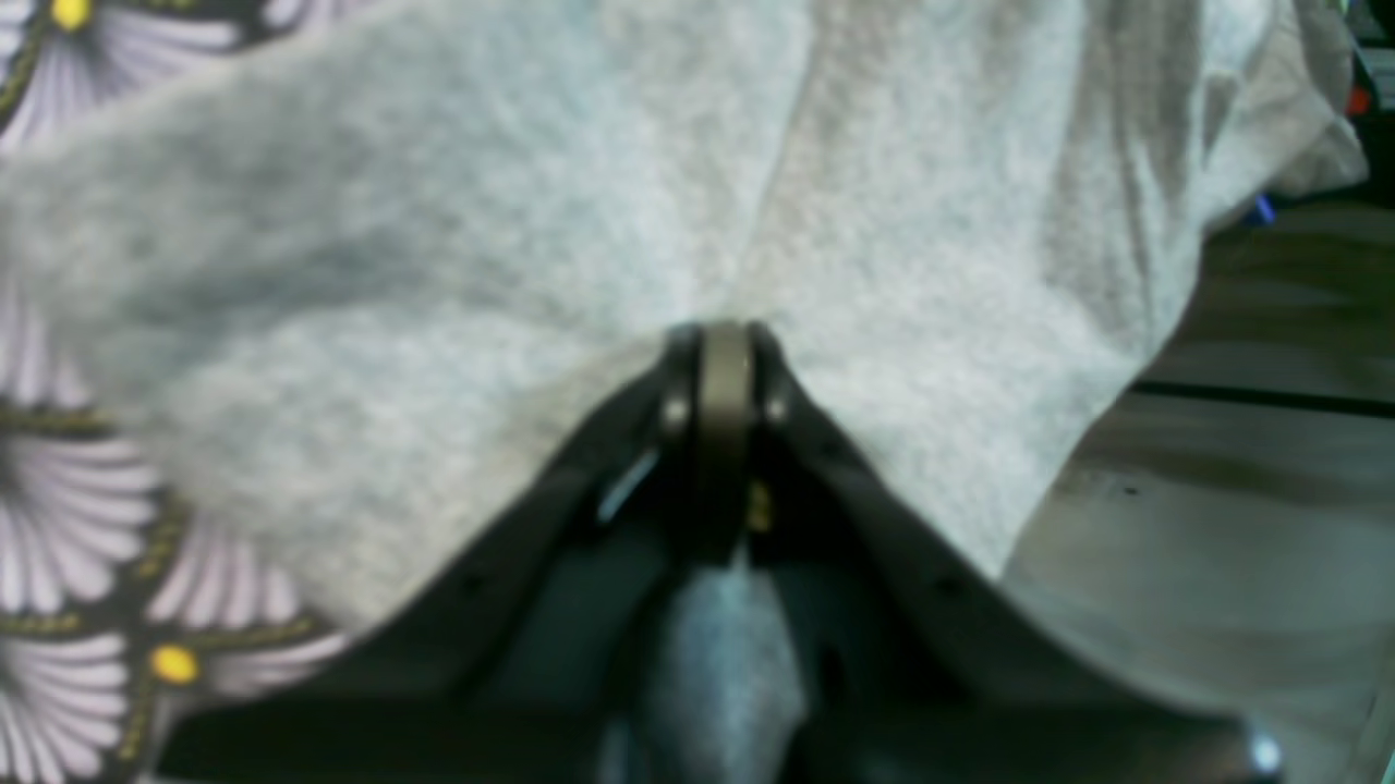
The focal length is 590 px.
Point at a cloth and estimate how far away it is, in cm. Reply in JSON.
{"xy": [365, 246], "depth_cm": 8.2}
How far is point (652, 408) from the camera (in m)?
0.09
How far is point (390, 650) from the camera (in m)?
0.05
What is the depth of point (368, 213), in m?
0.08
